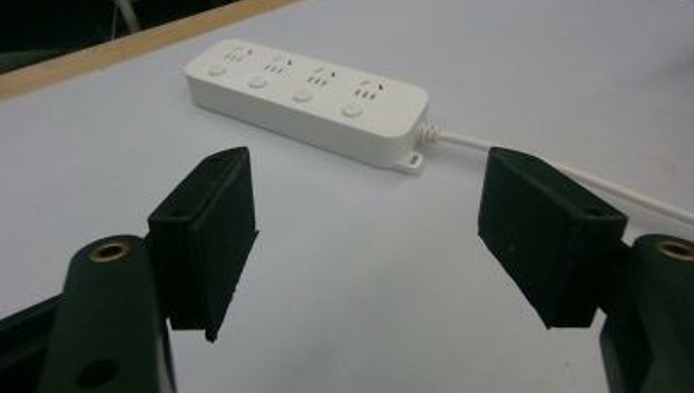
1. Depth to pixel (501, 140), please. Report lengths in cm.
~30.7cm
2. dist pixel (323, 75) to pixel (177, 326)? Report lengths in cm.
~27.1cm
3. what's the real distance pixel (27, 229) to pixel (34, 133)
Report lengths in cm.
~11.2cm
4. How far apart, point to point, are pixel (87, 156) and pixel (625, 46)? Report lengths in cm.
~52.2cm
5. Relative to the camera, is pixel (34, 133) farther off than pixel (177, 326)? Return a boolean.
true
6. What distance is pixel (27, 229) from the camera at? Report lengths in cm.
~26.0cm
